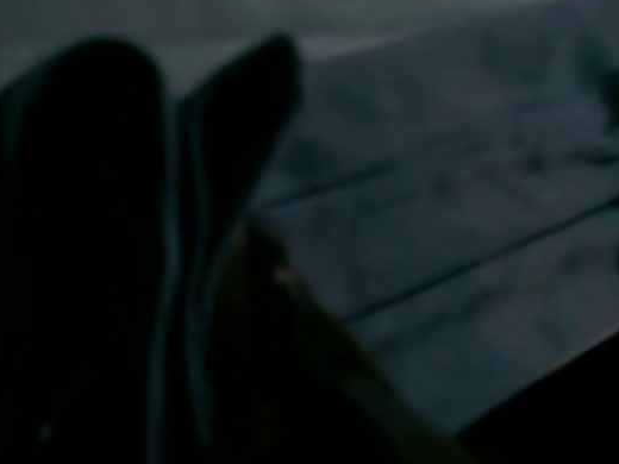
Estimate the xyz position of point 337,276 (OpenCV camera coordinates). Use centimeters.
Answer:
(0.9, 1.6, 23.2)

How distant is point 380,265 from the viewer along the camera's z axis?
247mm

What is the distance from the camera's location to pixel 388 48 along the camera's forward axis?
26.3 cm

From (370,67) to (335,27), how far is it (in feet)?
0.065

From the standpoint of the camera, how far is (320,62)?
24.1cm

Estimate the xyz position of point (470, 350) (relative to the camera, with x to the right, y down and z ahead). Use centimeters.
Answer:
(6.4, 4.9, 27.5)

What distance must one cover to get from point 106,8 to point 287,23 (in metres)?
0.067

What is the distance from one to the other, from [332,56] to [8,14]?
116 millimetres

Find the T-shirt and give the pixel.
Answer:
(554,173)

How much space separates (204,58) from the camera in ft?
0.685

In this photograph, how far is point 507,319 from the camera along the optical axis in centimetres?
28.9

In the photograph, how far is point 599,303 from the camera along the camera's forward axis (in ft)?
1.092

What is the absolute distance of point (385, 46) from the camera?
10.32 inches

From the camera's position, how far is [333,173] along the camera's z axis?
0.237 m
